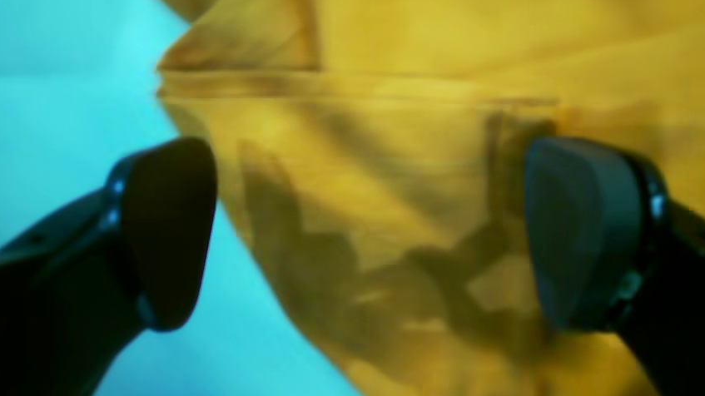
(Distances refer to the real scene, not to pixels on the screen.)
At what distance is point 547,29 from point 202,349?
0.773 ft

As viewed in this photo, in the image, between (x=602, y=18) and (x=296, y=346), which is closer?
(x=602, y=18)

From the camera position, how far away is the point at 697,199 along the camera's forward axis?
0.382ft

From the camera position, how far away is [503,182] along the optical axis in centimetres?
11.4

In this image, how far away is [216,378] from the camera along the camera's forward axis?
0.861ft

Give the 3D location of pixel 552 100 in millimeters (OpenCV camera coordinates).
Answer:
(58, -28, 127)

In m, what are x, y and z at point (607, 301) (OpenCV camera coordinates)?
(0.042, 0.017, 0.073)

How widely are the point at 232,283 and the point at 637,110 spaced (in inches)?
7.33

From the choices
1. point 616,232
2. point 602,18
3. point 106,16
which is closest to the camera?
point 616,232

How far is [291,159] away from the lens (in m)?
0.129

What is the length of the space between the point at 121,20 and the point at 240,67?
10.8 cm

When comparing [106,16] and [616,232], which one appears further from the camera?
[106,16]

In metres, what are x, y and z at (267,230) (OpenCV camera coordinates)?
(-0.025, 0.010, 0.137)

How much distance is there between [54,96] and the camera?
244 mm

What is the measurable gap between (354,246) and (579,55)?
82 millimetres

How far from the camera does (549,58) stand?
12.5cm

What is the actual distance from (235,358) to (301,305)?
0.128m

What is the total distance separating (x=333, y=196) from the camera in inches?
5.06

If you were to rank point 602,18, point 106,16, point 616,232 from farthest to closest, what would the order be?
point 106,16 → point 602,18 → point 616,232

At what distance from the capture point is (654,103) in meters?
0.114

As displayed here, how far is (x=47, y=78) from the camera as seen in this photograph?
24.2 centimetres

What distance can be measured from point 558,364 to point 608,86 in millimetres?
85

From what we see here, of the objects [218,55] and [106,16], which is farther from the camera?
[106,16]
